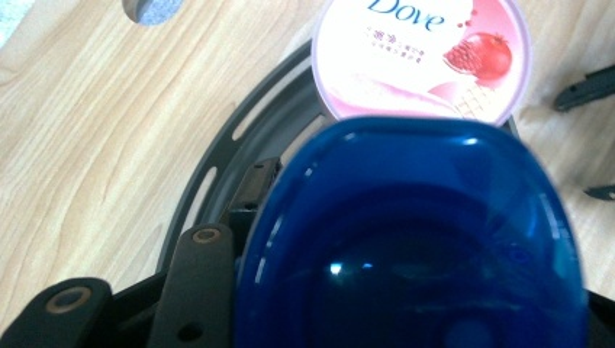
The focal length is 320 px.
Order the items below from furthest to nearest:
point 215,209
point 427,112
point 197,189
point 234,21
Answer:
point 234,21
point 215,209
point 197,189
point 427,112

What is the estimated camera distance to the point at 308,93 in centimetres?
21.6

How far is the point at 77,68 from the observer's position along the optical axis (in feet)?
0.780

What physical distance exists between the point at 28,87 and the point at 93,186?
3.85 inches

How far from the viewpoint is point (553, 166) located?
7.78 inches

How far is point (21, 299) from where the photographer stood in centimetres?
21.8

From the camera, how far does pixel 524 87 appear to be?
0.135 metres

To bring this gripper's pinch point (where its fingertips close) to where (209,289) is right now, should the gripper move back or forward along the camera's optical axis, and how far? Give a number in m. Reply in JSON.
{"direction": "back", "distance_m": 0.054}

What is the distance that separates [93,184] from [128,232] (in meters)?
0.045

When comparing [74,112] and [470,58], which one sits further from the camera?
[74,112]

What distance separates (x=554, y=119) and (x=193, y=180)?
0.228 metres

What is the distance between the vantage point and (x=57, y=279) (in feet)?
0.715

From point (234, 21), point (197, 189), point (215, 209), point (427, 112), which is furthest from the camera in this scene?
point (234, 21)

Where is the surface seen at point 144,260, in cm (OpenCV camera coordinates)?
(-11.2, 5.9, 21.4)

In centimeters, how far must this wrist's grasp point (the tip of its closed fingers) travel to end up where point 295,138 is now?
10.7

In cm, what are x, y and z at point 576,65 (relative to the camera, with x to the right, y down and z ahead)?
(17.5, -7.1, 20.4)

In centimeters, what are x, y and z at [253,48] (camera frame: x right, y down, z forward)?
(-3.9, -9.0, 22.6)

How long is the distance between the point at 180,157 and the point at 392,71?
154mm

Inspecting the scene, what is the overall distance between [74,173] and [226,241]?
21.7 centimetres

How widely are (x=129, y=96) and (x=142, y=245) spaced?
109 millimetres

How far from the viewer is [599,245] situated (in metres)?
0.190

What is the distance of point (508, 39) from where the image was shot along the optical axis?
13.8cm

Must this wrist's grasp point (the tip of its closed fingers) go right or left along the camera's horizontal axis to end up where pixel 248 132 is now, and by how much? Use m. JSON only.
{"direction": "left", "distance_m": 0.049}

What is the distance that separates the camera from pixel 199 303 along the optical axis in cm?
5.4

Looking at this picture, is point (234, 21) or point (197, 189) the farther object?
point (234, 21)

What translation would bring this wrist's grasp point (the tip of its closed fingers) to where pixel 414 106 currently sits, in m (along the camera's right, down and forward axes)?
(0.037, -0.032, 0.027)
